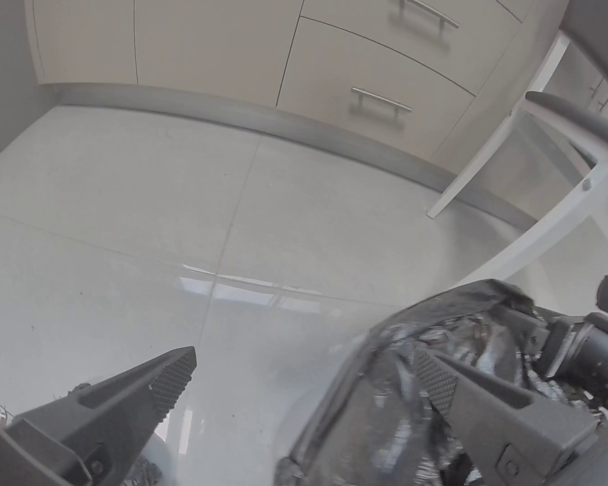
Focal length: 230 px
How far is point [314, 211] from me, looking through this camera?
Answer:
51.8 centimetres.
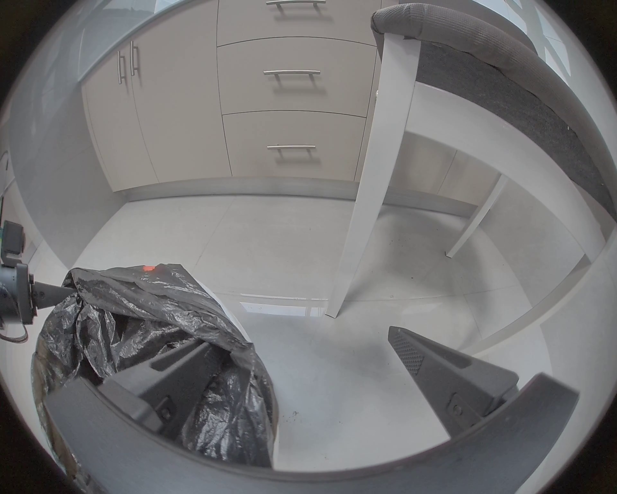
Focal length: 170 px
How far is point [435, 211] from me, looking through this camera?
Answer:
69.8 centimetres.
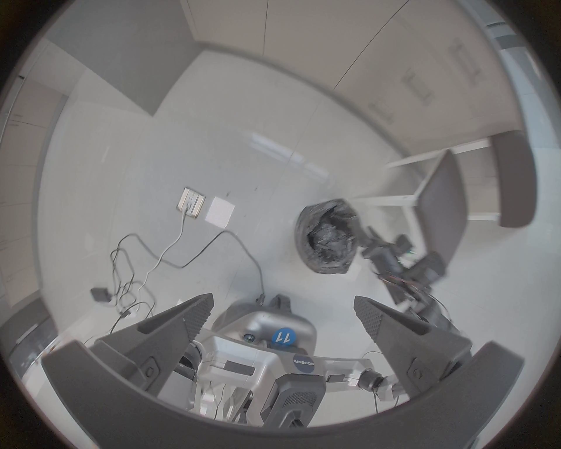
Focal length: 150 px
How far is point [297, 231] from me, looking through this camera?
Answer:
53.9 centimetres.
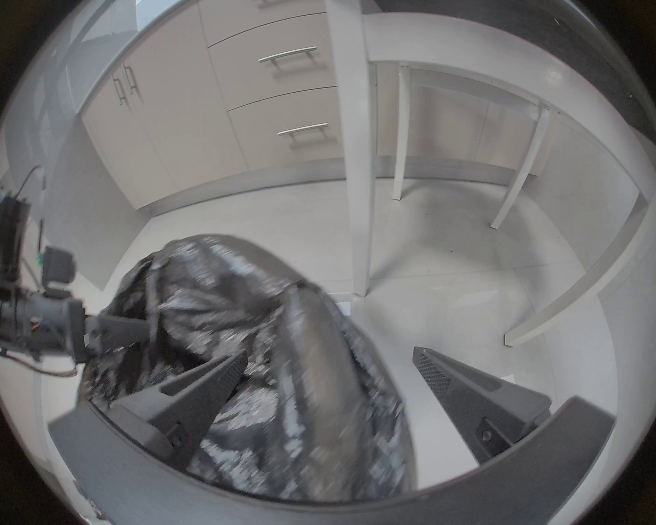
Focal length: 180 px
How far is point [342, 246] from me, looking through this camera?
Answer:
44.2 centimetres.
